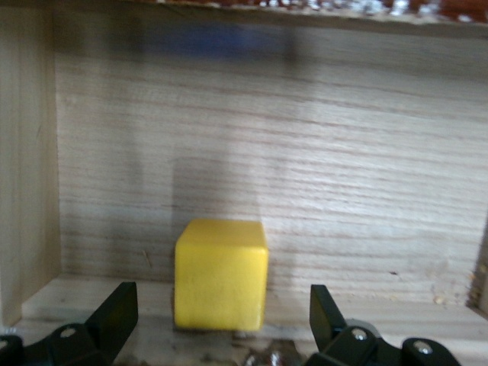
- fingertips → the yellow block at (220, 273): 1.6 cm
